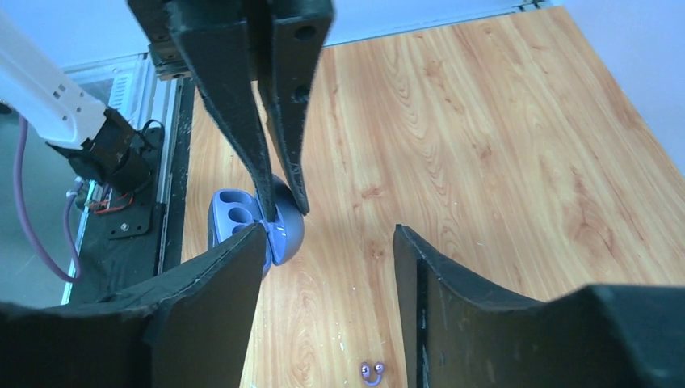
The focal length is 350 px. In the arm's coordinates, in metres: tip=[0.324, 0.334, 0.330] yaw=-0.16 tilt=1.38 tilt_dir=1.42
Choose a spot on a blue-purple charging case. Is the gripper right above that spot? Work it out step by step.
Blue-purple charging case: at (236, 210)
Spot straight below the gripper: (352, 331)
Offset right in the picture: about -0.054 m
Offset up in the picture: about 0.029 m
Picture right, in the arm's axes = (cos(yaw), sin(yaw)) = (cos(-0.16), sin(-0.16)) = (0.987, -0.159)
Picture up, in the arm's axes = (-sin(yaw), cos(yaw)) = (0.159, 0.987)
Move = offset right * picture right + offset up * picture up = -0.054 * (0.987, -0.159) + 0.029 * (0.159, 0.987) = (-0.049, 0.037) m
Target = tip + move = (0.324, 0.334) + (-0.049, 0.037) = (0.275, 0.371) m
Distance to move = sqrt((-0.049)^2 + 0.037^2) = 0.061 m
Lined up (within 0.02 m)? 0.061 >= 0.02, so no
